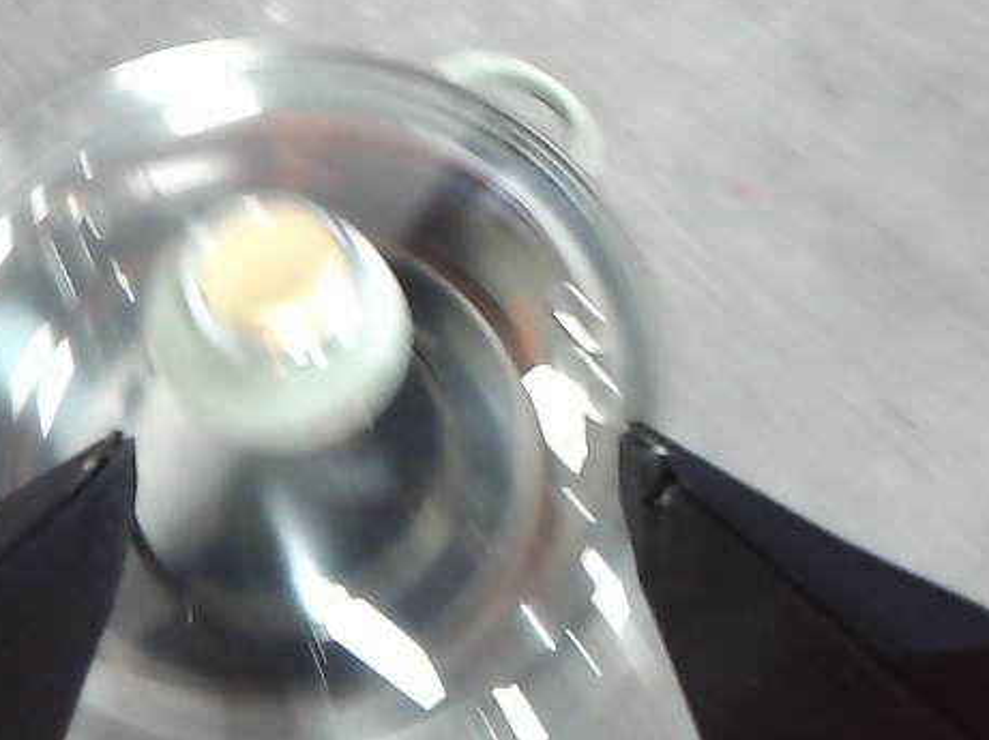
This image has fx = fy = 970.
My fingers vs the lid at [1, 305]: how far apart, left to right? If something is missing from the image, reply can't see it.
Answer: left: 124 mm
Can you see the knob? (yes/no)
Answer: yes
